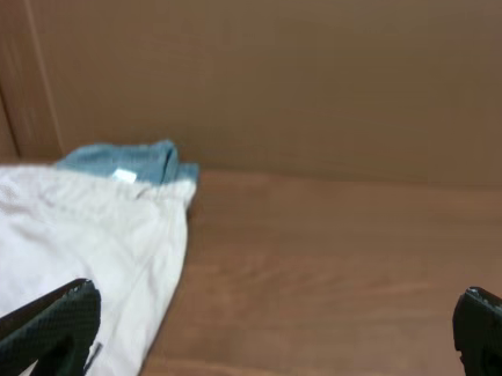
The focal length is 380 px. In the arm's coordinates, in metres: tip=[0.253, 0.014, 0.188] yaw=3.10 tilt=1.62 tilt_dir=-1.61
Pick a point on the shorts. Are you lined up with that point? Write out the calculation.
Shorts: at (13, 249)
Where the gripper would land if it went straight down: below the picture
Offset right in the picture ~ -0.252 m
Offset up in the picture ~ 0.227 m
Picture right, in the arm's axes = (cos(yaw), sin(yaw)) = (cos(3.10), sin(3.10)) = (-0.999, 0.042)
Picture up, in the arm's axes = (-sin(yaw), cos(yaw)) = (-0.042, -0.999)
Move = offset right * picture right + offset up * picture up = -0.252 * (-0.999, 0.042) + 0.227 * (-0.042, -0.999) = (0.242, -0.237) m
New position = tip + move = (0.253, 0.014) + (0.242, -0.237) = (0.495, -0.223) m
Distance to move = sqrt(0.242**2 + (-0.237)**2) = 0.339 m
Lined up (within 0.02 m)? 0.339 >= 0.02, so no
